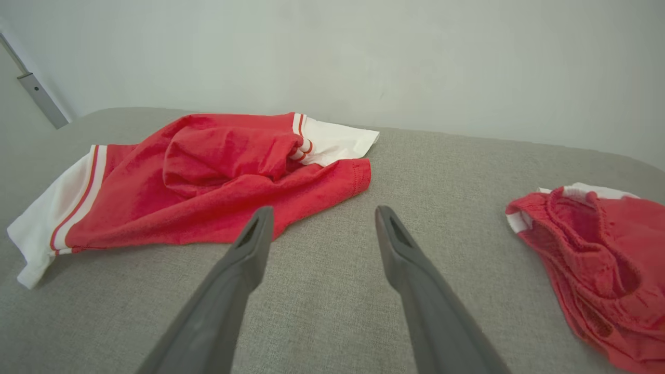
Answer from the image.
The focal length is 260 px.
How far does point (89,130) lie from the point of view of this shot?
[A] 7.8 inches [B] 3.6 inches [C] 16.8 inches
C
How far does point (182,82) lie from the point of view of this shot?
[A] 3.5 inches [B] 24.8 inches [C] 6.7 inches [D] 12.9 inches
B
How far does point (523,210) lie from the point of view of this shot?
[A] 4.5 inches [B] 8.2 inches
B
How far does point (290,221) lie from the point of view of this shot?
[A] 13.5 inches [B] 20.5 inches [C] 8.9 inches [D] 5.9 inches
C
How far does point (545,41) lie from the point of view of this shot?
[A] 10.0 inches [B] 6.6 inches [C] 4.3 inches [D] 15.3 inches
D
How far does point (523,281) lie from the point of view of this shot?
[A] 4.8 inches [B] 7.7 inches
B
